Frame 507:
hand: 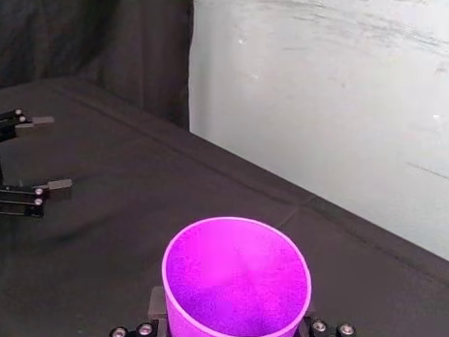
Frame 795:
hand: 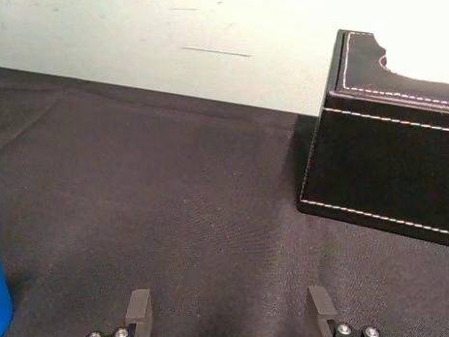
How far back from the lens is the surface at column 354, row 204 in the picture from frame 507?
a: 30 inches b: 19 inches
a
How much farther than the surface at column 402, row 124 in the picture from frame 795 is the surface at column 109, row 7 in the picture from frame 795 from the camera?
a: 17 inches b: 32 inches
a
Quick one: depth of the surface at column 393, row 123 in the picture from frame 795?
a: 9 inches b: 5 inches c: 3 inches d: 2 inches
a
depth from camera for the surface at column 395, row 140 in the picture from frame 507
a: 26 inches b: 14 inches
a
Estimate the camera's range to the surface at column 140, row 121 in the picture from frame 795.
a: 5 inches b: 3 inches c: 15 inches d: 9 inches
c
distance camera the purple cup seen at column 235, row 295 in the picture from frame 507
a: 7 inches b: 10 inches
a
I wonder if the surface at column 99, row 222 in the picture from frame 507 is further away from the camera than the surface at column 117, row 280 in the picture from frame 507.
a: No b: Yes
b
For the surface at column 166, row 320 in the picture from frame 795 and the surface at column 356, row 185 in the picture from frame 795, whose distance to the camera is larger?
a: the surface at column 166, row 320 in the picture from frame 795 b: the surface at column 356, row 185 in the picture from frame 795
b
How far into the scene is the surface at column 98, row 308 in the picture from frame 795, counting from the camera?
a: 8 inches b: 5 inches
a
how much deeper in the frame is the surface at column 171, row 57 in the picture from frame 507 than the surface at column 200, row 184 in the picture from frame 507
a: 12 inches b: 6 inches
a
